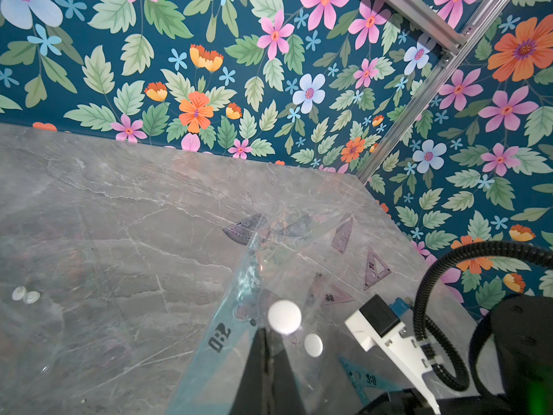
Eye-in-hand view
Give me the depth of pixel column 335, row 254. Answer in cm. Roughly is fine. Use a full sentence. From the lens, pixel column 335, row 254 is about 48 cm away.
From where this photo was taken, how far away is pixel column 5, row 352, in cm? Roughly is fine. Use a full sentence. The camera sees pixel column 5, row 352 at a depth of 20 cm.
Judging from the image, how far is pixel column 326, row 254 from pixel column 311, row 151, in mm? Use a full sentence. The distance from pixel column 326, row 254 to pixel column 311, row 151 is 328 mm.
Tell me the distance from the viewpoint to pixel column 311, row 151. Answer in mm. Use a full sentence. The depth of pixel column 311, row 151 is 689 mm.
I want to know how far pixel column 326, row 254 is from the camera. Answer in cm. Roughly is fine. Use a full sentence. The camera sees pixel column 326, row 254 at a depth of 47 cm.
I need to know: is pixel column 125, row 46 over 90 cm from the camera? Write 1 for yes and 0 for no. 0
